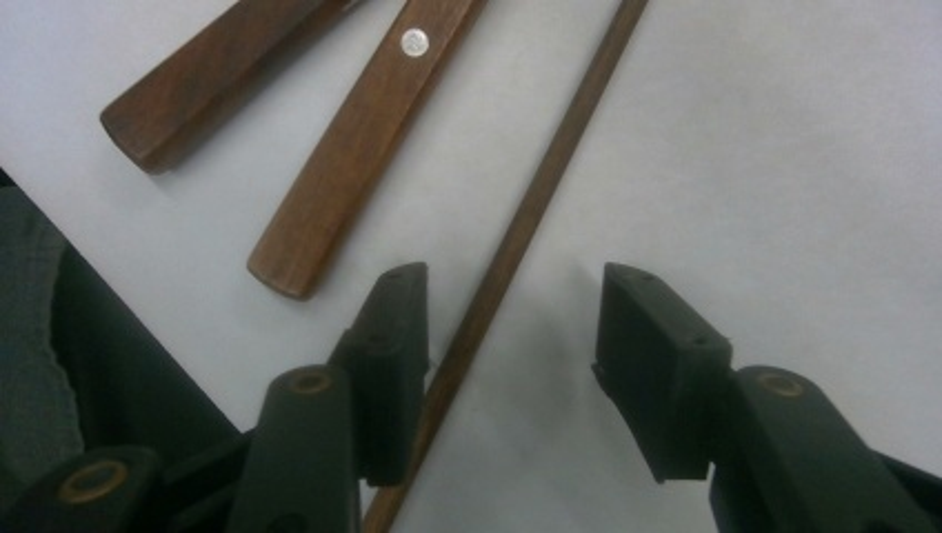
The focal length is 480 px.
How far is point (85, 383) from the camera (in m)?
0.167
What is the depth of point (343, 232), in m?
0.105
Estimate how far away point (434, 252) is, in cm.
11.4
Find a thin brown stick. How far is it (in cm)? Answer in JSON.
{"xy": [492, 289], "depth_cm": 11.4}
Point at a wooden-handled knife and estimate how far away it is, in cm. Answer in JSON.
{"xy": [365, 134], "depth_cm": 10.3}
